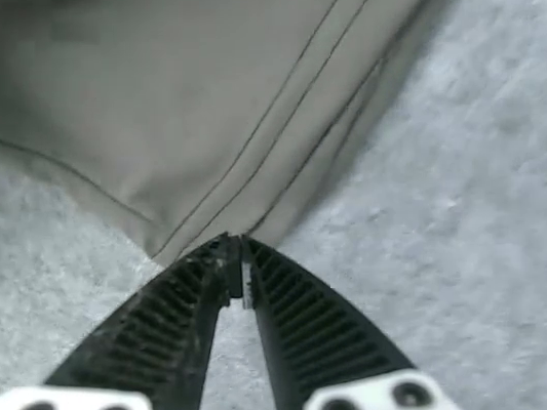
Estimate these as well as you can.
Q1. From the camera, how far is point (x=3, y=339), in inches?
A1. 8.6 inches

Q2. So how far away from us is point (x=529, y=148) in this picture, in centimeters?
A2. 16.2 centimeters

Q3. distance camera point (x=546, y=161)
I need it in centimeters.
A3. 16.4 centimeters

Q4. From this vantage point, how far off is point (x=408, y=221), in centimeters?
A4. 17.8 centimeters

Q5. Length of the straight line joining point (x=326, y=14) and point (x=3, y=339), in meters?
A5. 0.200 meters

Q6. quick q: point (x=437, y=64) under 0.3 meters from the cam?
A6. yes

